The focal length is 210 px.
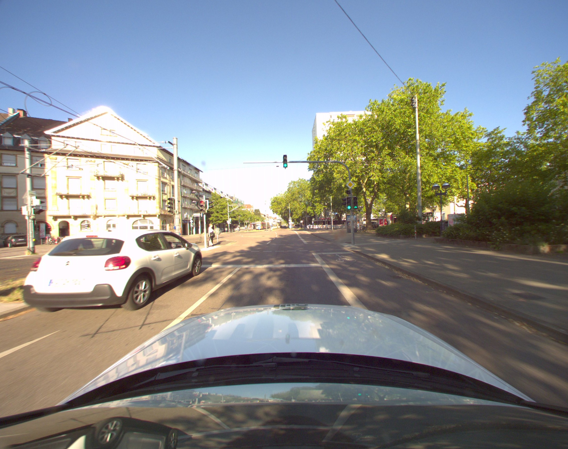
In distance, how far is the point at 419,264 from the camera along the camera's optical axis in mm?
6857

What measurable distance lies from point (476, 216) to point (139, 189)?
50.0 meters

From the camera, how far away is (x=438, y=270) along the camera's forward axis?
19.6 ft

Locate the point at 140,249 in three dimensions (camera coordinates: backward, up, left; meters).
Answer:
(-4.13, -0.51, 2.86)

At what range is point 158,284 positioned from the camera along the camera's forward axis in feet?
15.0

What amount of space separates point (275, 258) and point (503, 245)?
30.2 ft

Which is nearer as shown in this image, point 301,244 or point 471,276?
point 471,276

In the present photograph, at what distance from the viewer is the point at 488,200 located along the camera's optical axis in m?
9.20

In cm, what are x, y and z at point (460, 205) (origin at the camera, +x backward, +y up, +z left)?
(-1000, 84, -814)

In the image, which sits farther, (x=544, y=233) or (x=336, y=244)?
(x=336, y=244)

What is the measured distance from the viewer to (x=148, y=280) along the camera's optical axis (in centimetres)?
421

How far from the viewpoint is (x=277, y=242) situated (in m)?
18.9

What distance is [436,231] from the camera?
15.7 m

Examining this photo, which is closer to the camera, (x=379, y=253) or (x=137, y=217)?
(x=379, y=253)

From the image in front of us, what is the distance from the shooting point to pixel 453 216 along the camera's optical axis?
12171 mm

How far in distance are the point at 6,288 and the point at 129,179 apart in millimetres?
44076

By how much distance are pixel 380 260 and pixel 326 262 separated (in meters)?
2.03

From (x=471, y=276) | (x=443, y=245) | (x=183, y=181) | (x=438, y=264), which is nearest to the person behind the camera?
(x=471, y=276)

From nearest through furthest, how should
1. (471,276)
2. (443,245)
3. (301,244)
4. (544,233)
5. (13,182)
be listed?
(471,276) → (544,233) → (443,245) → (301,244) → (13,182)

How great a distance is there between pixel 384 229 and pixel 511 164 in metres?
39.8

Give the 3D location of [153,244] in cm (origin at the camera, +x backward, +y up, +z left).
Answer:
(-507, -51, 322)

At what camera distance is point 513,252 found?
7.88 meters

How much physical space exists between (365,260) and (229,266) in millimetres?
5513
